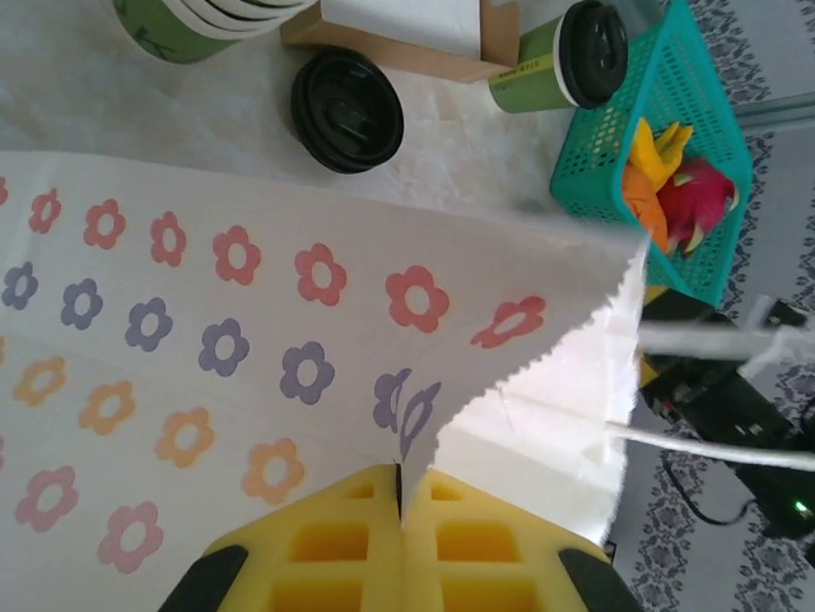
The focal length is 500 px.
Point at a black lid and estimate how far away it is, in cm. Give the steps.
Pixel: (347, 109)
Edges: (308, 63), (383, 162)
Size in pixels = √((383 - 308)² + (162 - 63)²) = 124 px
True size ≈ 8.7 cm
Distance = focal length · true size / size in pixels = 500 · 8.7 / 124 = 35.1 cm
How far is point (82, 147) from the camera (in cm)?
29.8
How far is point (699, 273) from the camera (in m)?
0.727
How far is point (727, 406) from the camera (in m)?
0.381
